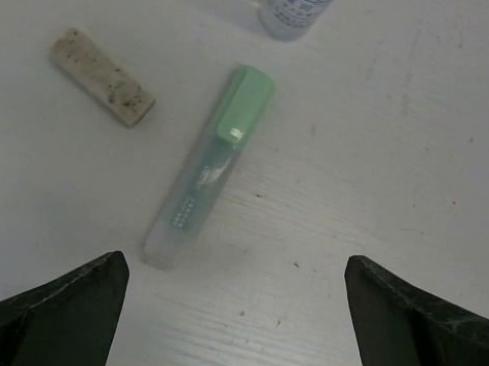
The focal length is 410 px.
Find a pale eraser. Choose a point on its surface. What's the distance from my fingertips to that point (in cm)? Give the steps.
Where the fingertips would meet: at (234, 263), depth ≈ 14.9 cm
Pale eraser: at (75, 52), depth ≈ 20.2 cm
Ahead = object depth - fingertip depth = 20.2 - 14.9 = 5.3 cm
Right of the fingertips ≈ -8.2 cm
Down from the fingertips ≈ -10.0 cm
Total distance = sqrt(ahead^2 + right^2 + down^2) = sqrt(5.3^2 + (-8.2)^2 + (-10.0)^2) = 14.0 cm
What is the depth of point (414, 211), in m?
0.260
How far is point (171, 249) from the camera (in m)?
0.220
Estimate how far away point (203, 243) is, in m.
0.230
